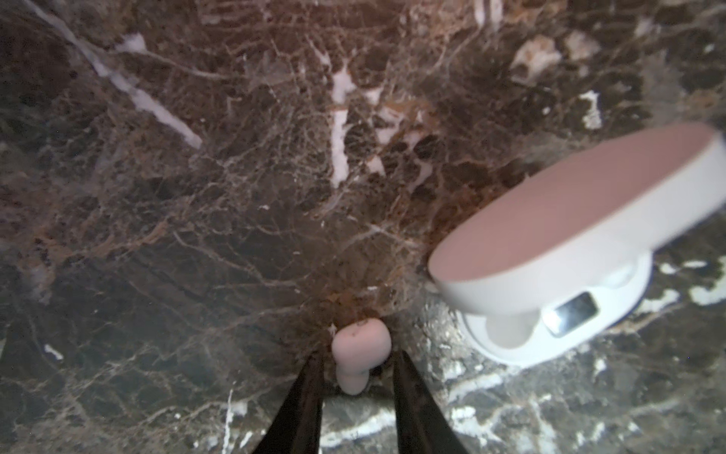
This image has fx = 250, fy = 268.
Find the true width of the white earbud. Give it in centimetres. 2.2 centimeters
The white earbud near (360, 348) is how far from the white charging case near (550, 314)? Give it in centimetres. 6.2 centimeters
